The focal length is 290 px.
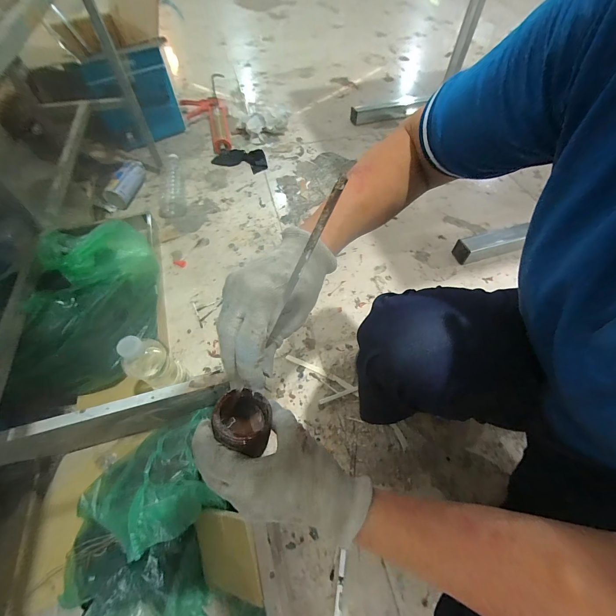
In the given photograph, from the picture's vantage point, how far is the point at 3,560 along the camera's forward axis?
0.43m

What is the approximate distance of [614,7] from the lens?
14.9cm

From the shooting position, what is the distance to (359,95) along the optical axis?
1.22m

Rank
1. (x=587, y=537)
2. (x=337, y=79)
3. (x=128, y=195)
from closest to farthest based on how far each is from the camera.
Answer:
(x=587, y=537) → (x=128, y=195) → (x=337, y=79)

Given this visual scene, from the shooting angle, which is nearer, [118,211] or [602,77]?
[602,77]

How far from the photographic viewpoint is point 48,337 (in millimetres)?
442

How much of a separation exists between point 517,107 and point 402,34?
1.80 metres

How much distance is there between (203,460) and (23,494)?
462 mm

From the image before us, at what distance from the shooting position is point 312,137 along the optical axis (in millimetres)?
1089

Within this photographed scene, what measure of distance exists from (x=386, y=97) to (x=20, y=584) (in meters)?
1.73

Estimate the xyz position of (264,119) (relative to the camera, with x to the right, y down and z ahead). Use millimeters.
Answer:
(-157, -685, 1072)

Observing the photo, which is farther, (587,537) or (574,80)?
(587,537)

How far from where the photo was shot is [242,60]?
145.7 centimetres

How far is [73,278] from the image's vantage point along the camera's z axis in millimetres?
475

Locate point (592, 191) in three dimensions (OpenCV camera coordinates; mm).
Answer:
(182, -75, 189)

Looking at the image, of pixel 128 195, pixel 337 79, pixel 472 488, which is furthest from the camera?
pixel 337 79

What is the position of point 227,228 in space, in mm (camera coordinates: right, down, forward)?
(-232, -229, 851)

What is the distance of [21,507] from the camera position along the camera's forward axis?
46.3 cm

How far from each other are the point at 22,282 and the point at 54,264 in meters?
0.09

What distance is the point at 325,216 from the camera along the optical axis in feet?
0.55

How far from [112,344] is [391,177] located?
51.6 cm

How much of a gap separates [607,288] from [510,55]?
17.3 centimetres

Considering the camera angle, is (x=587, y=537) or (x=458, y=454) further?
(x=458, y=454)
